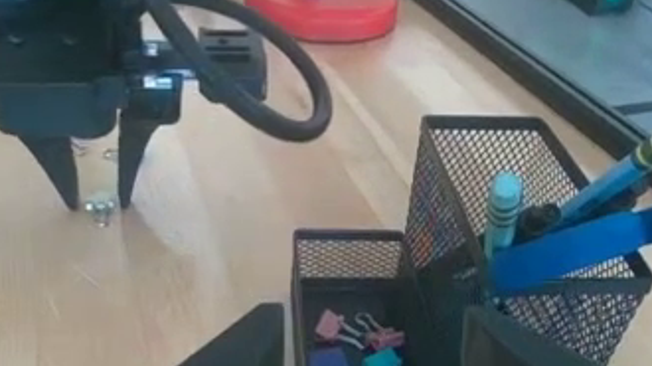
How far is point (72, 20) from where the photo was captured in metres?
0.284

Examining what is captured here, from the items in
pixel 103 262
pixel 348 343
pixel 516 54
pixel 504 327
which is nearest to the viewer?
pixel 504 327

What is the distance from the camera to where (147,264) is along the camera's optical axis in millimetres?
332

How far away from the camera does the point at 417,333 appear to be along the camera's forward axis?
296 mm

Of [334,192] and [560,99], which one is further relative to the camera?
[560,99]

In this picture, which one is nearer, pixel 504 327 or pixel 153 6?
pixel 504 327

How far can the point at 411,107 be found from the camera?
49.8 centimetres

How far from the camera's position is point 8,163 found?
1.299 ft

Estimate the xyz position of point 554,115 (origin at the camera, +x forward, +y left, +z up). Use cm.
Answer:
(50.5, -17.7, 5.2)

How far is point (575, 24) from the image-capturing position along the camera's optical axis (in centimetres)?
326.7

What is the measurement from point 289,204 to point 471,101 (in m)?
0.204

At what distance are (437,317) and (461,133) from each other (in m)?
0.079

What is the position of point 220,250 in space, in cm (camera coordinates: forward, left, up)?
(34.5, 5.7, -3.6)

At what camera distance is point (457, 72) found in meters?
0.561

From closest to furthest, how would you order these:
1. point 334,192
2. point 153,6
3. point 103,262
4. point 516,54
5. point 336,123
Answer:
point 153,6
point 103,262
point 334,192
point 336,123
point 516,54

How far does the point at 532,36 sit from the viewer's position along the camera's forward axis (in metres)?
3.071

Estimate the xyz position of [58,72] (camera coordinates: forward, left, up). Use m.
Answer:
(0.263, 0.108, 0.044)

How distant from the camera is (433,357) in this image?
0.910 ft

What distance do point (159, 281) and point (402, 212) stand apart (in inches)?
5.83

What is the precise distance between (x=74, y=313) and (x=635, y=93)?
2.747m

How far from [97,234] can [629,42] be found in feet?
10.684

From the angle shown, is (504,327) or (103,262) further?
(103,262)

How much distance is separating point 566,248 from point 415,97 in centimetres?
33.6
